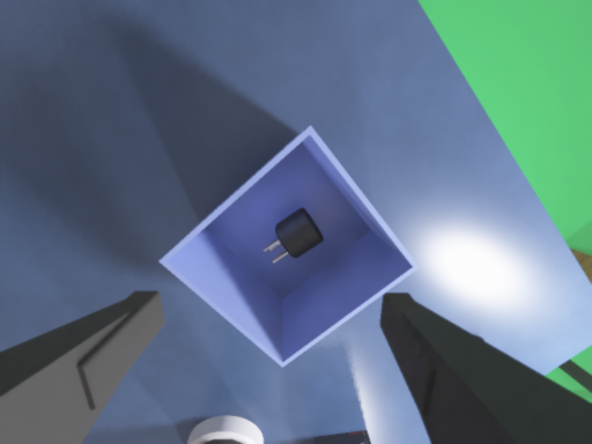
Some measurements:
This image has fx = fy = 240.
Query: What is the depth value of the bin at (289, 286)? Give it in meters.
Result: 0.241 m.
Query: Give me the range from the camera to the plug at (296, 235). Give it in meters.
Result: 0.188 m.
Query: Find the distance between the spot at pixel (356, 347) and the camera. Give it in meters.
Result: 0.272 m.
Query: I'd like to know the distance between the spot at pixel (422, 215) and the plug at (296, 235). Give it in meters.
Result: 0.128 m.
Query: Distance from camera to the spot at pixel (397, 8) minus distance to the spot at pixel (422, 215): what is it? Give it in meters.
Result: -0.049 m.
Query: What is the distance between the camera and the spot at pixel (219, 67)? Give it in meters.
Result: 0.186 m.
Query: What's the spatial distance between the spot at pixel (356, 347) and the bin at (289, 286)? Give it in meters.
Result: 0.110 m.
